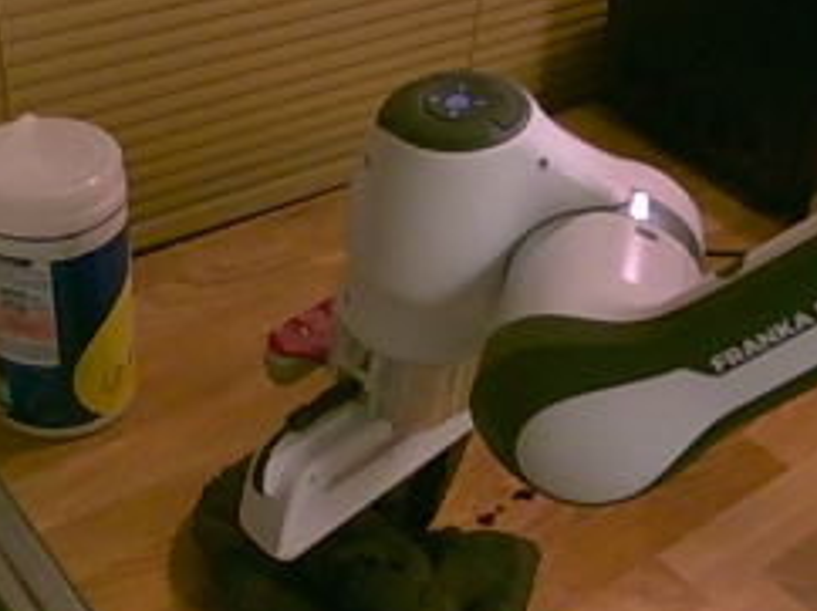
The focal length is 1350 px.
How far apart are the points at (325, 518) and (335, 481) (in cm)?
2.4
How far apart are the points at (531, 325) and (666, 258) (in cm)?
7.9
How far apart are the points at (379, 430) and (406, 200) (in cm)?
15.1
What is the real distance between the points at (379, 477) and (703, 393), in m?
0.245
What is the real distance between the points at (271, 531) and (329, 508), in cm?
3.3
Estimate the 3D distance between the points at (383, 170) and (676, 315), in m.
0.155
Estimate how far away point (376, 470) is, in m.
0.735
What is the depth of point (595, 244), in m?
0.613
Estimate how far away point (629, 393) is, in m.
0.555
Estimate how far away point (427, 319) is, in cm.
65.7
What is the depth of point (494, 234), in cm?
62.8
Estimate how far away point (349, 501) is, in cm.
73.1
